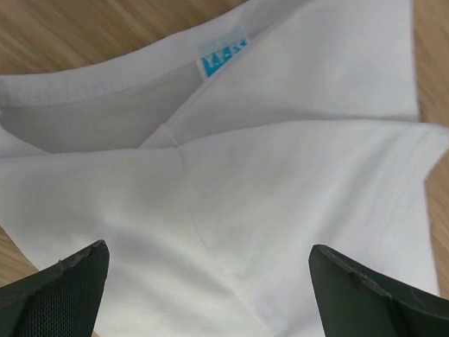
The approach depth from the fingertips to the blue label seen at <220, 63> is about 6.3 cm.
The lateral shift required before the jaws line up with the blue label seen at <220, 63> is 0.4 cm right.
